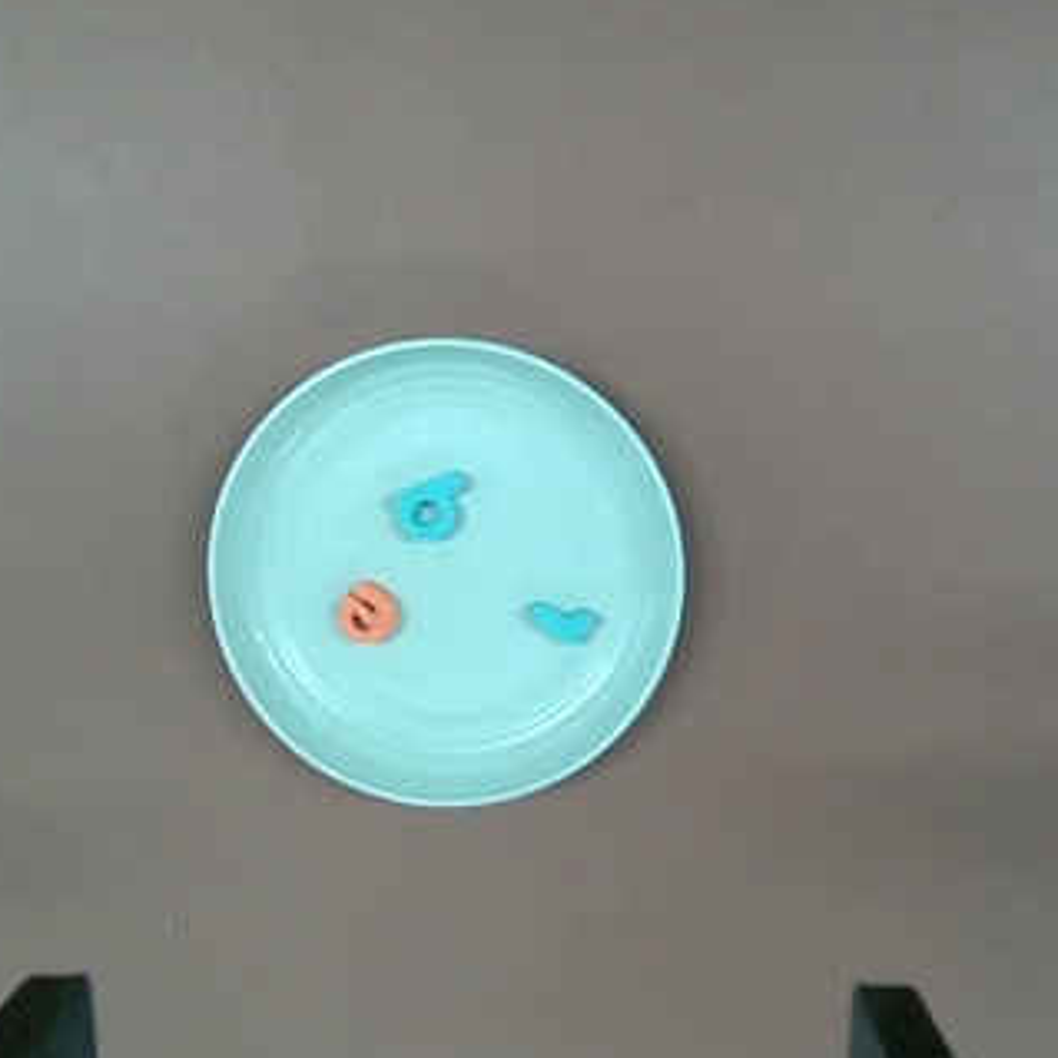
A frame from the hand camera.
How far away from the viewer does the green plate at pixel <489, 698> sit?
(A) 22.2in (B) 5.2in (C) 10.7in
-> (A)
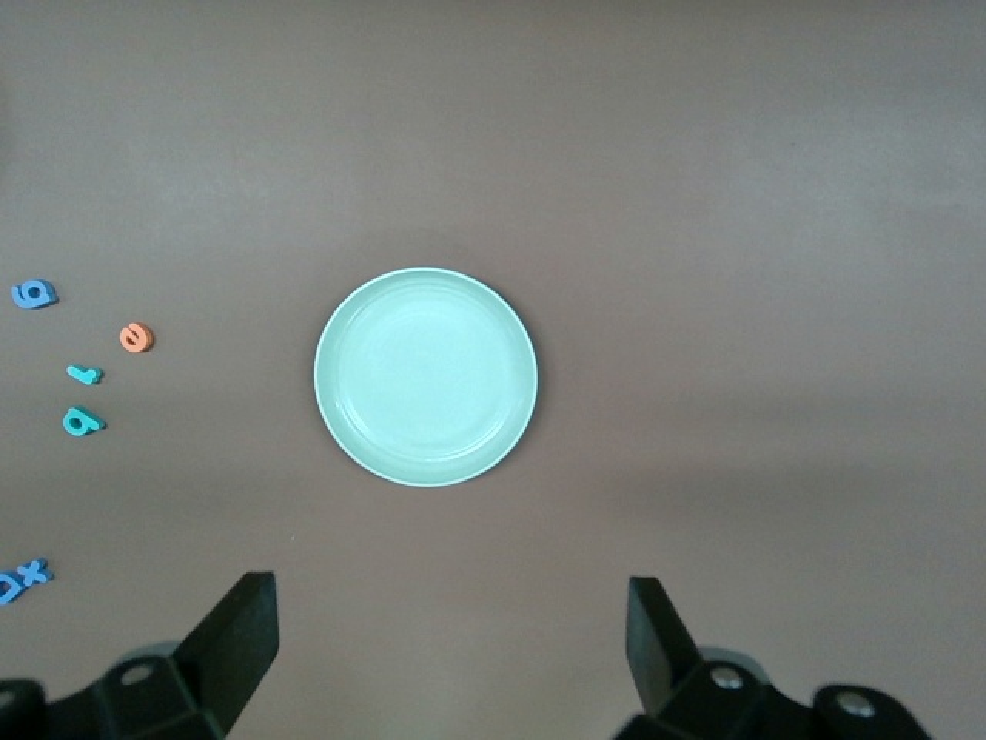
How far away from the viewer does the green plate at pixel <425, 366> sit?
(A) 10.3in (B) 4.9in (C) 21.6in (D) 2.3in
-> (C)
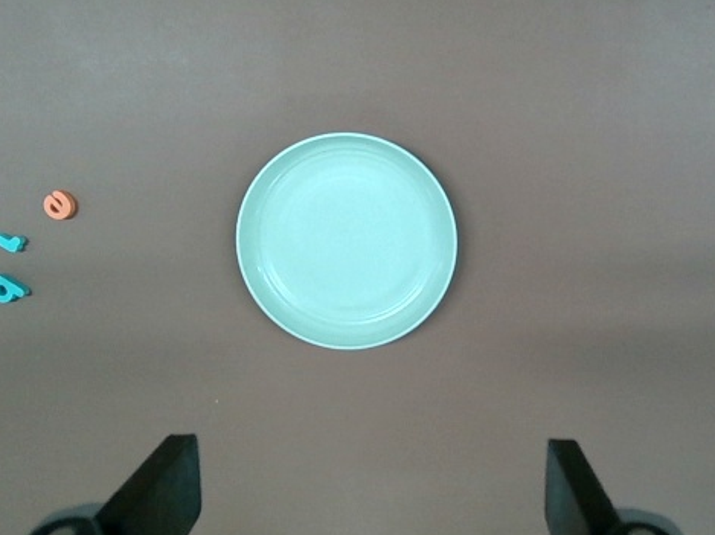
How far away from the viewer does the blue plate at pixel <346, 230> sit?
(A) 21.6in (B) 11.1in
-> (A)
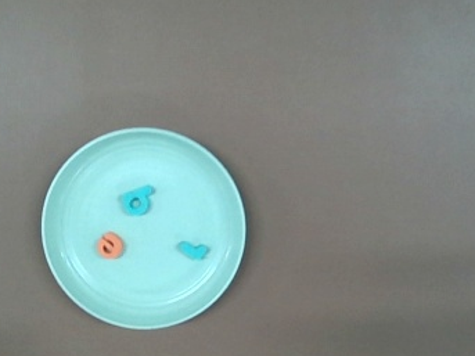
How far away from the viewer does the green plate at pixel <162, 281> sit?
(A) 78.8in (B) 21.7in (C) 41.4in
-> (B)
